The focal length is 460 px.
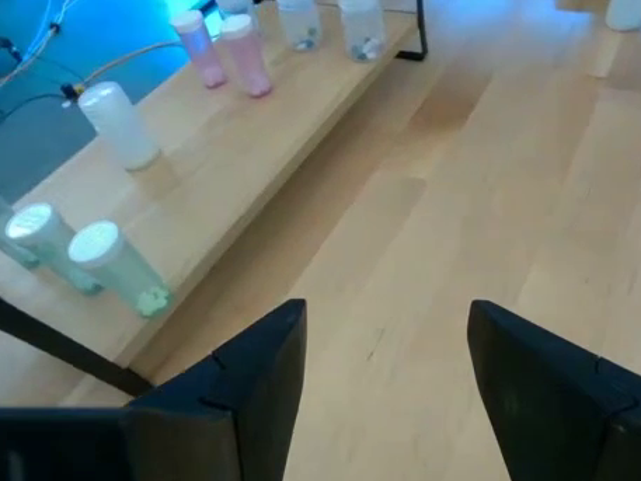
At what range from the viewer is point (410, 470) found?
0.759 ft

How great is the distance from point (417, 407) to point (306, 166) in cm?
22.8

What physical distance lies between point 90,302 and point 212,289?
0.260 feet

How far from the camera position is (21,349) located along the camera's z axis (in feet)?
1.106

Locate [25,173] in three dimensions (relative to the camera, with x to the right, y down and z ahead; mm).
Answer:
(-1333, -305, 2125)

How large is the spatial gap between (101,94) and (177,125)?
0.233 ft

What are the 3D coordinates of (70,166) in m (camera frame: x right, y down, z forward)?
(-0.212, -0.063, 0.398)

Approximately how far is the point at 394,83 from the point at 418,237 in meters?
0.199

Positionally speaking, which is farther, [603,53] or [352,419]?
[603,53]

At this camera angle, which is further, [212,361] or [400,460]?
[400,460]

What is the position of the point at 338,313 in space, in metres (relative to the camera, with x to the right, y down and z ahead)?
(0.012, 0.048, 0.301)

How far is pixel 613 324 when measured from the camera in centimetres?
25.3

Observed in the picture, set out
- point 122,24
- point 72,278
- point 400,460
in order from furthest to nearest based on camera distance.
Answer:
point 122,24
point 72,278
point 400,460

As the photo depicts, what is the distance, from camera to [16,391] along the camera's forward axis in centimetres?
31.7

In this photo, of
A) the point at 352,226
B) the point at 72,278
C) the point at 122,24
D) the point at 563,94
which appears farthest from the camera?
the point at 122,24

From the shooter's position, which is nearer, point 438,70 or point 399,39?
point 399,39

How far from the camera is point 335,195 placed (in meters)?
0.370

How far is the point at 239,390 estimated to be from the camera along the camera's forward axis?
0.215 ft

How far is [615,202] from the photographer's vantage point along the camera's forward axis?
0.305m

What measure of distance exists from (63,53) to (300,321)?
11.193ft

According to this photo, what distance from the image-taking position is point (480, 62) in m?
0.442

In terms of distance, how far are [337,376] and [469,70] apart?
1.073 ft

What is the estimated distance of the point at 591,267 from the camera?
0.916 ft
